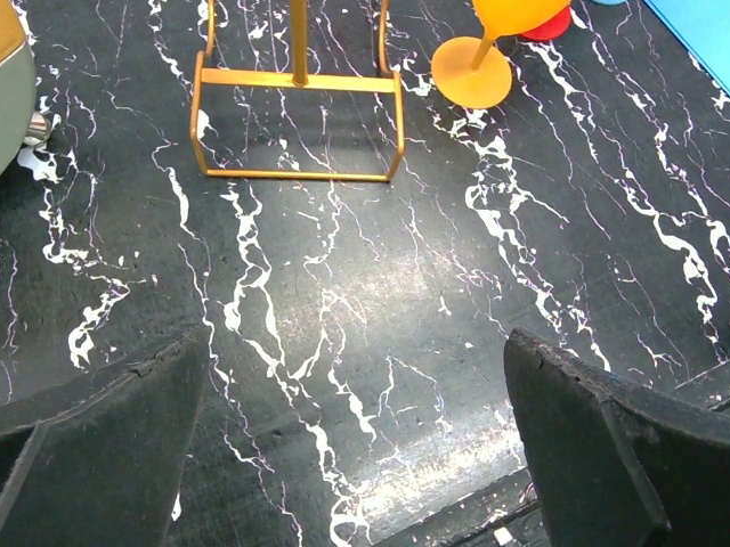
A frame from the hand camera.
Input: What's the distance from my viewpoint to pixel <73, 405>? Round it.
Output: I'd estimate 8 cm.
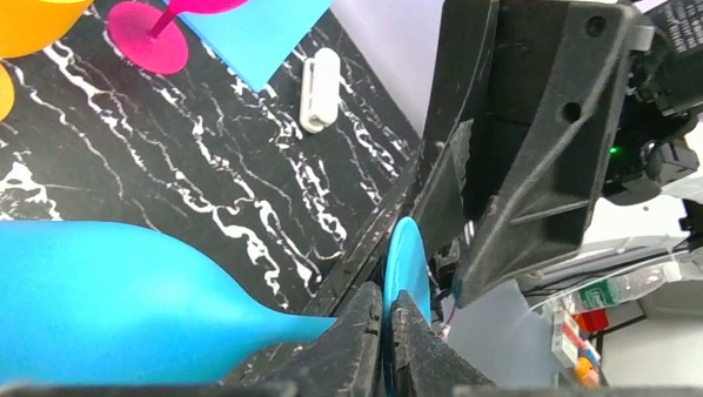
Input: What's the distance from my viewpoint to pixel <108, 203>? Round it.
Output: I'd estimate 42 cm.
